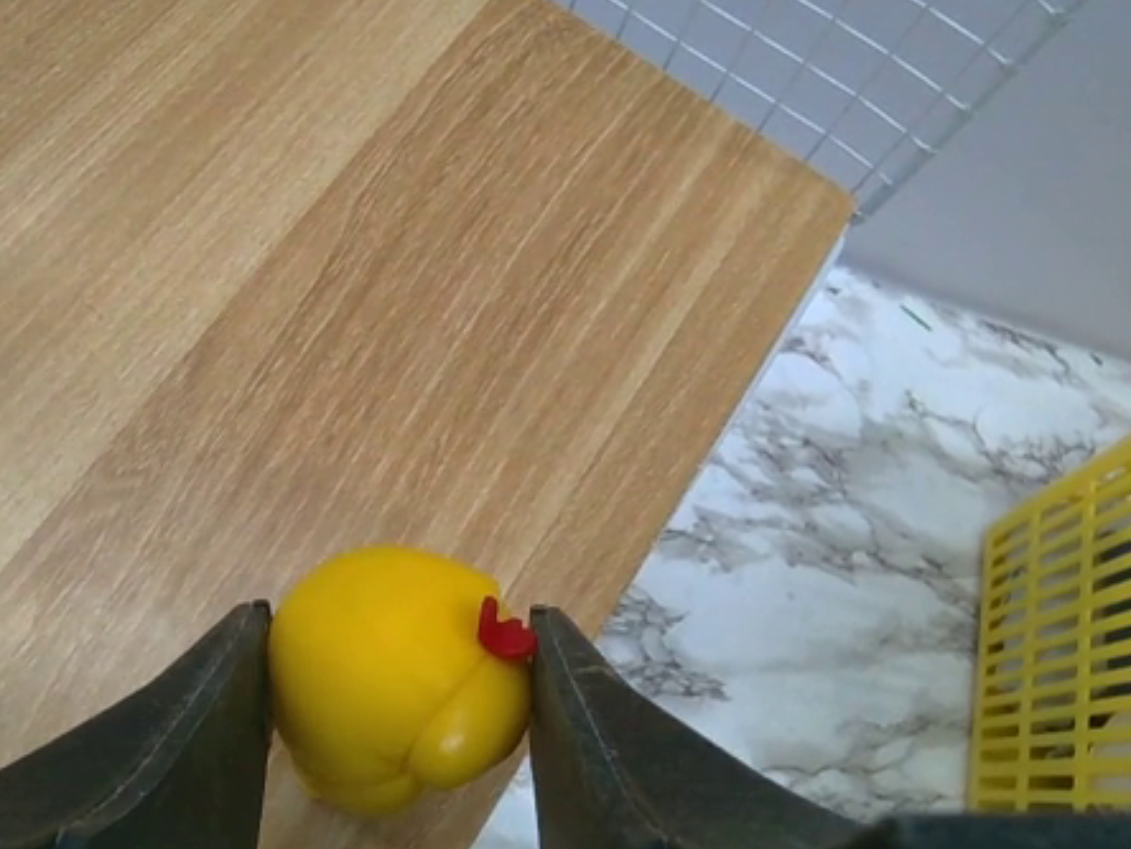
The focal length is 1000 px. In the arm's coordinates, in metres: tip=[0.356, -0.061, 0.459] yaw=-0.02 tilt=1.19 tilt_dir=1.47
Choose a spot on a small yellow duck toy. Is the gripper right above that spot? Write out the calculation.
Small yellow duck toy: at (401, 656)
Where the gripper would land: (402, 629)
Gap right in the picture: about -0.004 m
Gap up in the picture: about -0.008 m
Picture right, in the arm's axes = (cos(yaw), sin(yaw)) = (cos(-0.02), sin(-0.02)) = (1.000, -0.020)
Picture up, in the arm's axes = (-sin(yaw), cos(yaw)) = (0.020, 1.000)
Move = gap right * picture right + gap up * picture up = -0.004 * (1.000, -0.020) + (-0.008) * (0.020, 1.000) = (-0.004, -0.008) m
Goal = tip + move = (0.356, -0.061) + (-0.004, -0.008) = (0.352, -0.069) m
Distance to move = sqrt((-0.004)^2 + (-0.008)^2) = 0.009 m
Lined up (within 0.02 m)? 0.009 < 0.02, so yes
